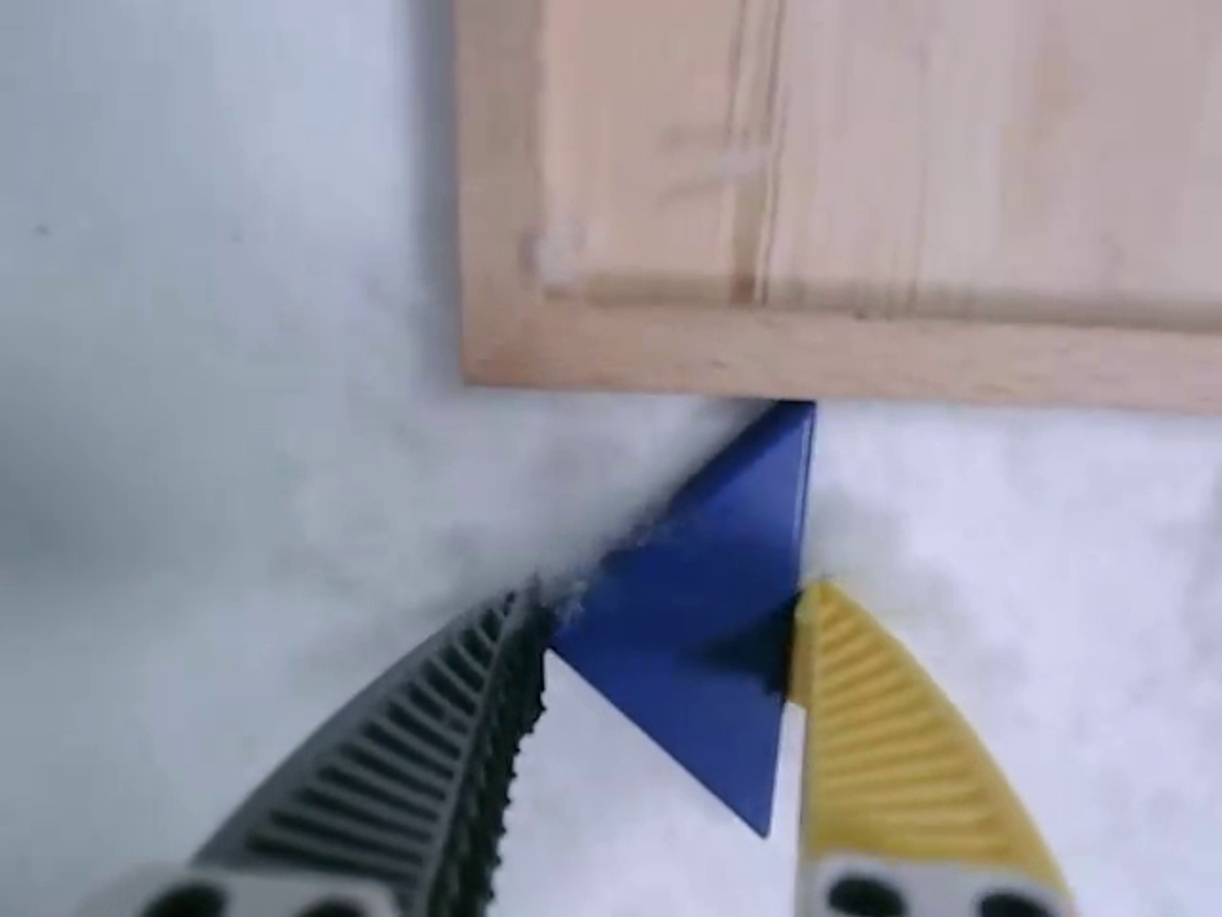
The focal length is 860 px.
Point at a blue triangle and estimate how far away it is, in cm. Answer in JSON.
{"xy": [676, 631], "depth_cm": 11.9}
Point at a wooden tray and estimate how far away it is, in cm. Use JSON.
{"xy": [783, 199], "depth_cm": 10.6}
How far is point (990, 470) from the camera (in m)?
0.116
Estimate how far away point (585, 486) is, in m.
0.120
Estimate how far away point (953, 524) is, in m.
0.119
